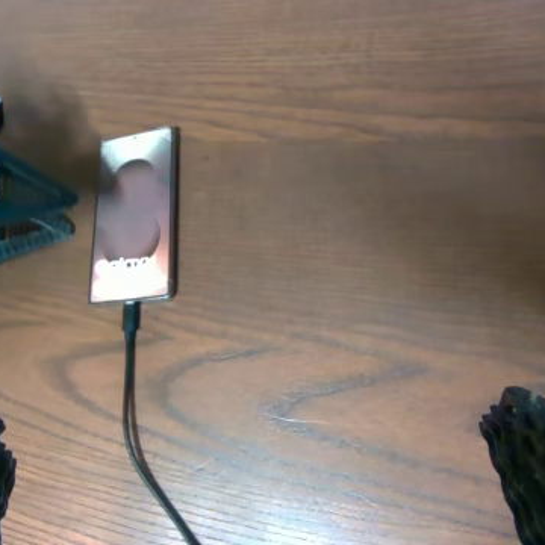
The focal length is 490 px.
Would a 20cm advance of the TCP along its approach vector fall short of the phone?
Yes.
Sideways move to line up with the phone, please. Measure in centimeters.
left: 8.4
